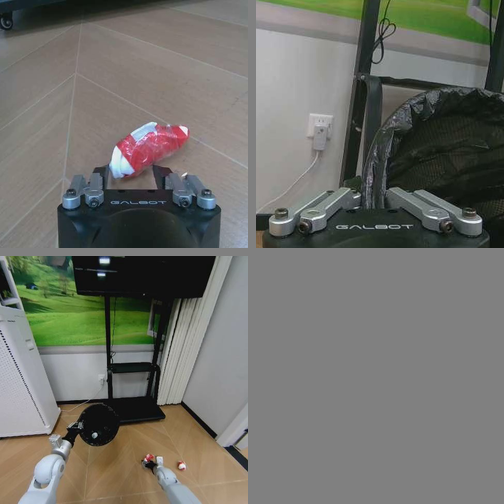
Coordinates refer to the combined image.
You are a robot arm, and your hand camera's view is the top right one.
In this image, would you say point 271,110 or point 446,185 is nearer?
point 446,185

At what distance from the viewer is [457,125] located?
0.27 meters

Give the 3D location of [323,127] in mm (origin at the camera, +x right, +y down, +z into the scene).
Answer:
(-197, 11, 958)

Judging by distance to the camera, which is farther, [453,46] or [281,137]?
[453,46]

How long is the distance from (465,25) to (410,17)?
9.39 inches

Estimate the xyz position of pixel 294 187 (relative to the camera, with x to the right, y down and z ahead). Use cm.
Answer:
(-30.9, 22.7, 98.2)

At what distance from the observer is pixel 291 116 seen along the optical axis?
93.6 centimetres

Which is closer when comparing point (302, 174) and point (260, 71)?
point (260, 71)

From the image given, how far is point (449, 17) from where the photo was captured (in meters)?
1.08

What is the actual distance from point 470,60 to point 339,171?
675mm

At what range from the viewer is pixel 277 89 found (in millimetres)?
903

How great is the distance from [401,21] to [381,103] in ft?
1.35

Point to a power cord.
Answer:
(281, 196)

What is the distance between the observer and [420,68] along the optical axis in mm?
1079

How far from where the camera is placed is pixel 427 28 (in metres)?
1.06

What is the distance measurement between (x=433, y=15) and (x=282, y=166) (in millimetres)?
778

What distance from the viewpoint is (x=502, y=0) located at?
3.438ft

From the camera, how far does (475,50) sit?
1.15 metres
